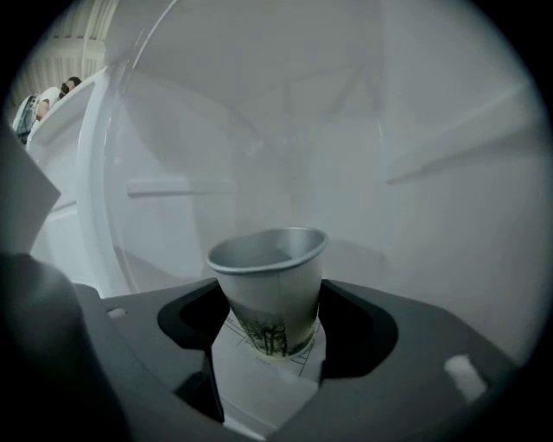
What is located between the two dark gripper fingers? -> A paper cup is between the two gripper fingers.
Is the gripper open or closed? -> Partly open, around a cup
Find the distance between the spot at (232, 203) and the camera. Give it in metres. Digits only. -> 0.206
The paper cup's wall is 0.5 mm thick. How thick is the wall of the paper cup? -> The wall of the paper cup is 0.5 mm thick.
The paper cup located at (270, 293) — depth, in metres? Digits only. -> 0.053
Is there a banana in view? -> No, there is no banana in view.
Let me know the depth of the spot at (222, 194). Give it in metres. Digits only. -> 0.191
